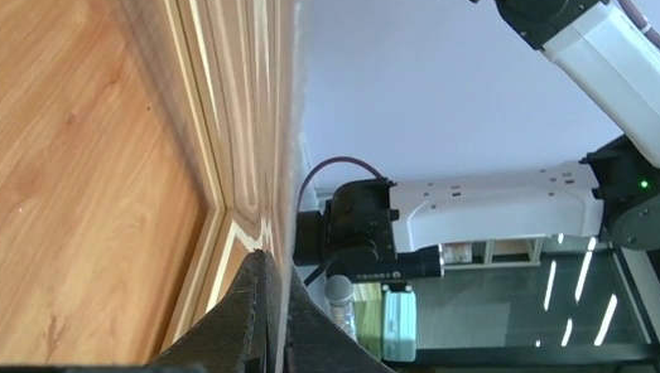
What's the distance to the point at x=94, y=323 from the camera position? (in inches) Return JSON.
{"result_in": 11.0}
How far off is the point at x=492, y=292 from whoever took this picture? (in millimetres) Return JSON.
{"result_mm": 4786}
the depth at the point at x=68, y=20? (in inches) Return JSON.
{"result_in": 11.1}
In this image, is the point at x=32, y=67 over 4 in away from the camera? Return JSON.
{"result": true}
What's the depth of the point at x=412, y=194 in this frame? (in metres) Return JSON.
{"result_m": 0.575}
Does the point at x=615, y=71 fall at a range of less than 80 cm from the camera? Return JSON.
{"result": true}
